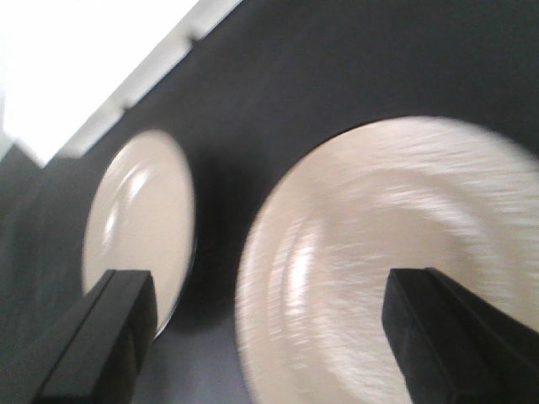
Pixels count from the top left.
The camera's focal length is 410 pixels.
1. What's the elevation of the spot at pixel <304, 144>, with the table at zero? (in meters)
0.000
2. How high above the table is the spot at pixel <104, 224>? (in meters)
0.045
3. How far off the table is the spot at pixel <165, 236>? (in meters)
0.031
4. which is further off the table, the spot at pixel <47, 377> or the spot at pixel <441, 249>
spot at pixel <47, 377>
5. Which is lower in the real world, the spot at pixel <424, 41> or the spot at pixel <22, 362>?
spot at pixel <424, 41>
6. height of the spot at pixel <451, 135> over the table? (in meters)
0.046
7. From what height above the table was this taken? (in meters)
0.267
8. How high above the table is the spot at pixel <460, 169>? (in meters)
0.044
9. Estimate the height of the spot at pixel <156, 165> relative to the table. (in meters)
0.040
